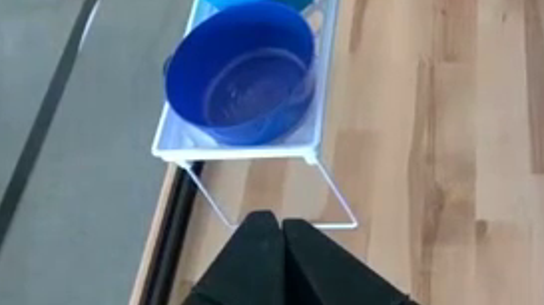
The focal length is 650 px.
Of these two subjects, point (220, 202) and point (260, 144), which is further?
point (220, 202)

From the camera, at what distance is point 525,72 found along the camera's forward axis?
0.62m

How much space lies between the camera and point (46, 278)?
172.4 centimetres

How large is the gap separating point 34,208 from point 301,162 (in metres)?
1.44

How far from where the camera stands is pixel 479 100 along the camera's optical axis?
0.62 m

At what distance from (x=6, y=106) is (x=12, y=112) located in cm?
4.4

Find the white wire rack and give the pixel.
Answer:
[325, 26]

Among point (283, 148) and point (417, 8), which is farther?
point (417, 8)

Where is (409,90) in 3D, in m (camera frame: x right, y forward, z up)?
(0.135, 0.650, 0.062)

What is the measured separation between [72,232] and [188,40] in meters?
1.40

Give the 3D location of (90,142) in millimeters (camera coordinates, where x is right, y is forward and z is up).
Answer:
(-558, 1949, 31)

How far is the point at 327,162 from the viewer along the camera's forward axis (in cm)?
63.6

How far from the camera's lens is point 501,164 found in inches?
22.75

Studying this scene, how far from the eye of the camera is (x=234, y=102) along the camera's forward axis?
1.702 feet

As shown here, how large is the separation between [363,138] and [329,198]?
0.231ft

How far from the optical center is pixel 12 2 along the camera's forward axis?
99.68 inches

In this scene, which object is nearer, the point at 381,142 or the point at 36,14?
the point at 381,142

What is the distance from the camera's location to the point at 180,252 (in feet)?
2.09
